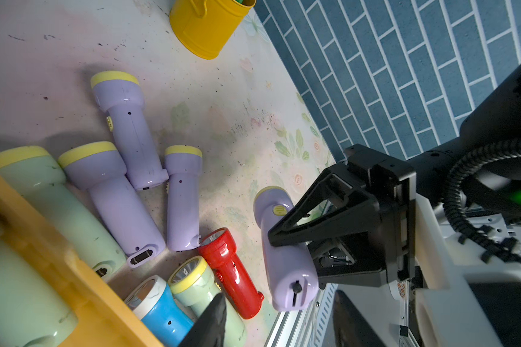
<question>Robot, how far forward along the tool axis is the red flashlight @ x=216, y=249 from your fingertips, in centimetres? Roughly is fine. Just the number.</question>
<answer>13</answer>
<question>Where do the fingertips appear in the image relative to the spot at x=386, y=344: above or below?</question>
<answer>above</answer>
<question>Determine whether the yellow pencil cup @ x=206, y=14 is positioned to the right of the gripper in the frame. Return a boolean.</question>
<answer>false</answer>
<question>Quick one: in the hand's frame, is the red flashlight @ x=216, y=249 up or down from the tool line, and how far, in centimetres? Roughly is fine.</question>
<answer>down: 10</answer>
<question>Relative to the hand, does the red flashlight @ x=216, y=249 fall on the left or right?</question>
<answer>left</answer>
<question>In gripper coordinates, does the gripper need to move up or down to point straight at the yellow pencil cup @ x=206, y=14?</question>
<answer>up</answer>
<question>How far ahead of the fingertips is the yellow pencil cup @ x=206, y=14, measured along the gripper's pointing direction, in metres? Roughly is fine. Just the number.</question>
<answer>0.30</answer>
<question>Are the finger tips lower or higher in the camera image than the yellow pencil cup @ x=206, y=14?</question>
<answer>lower</answer>
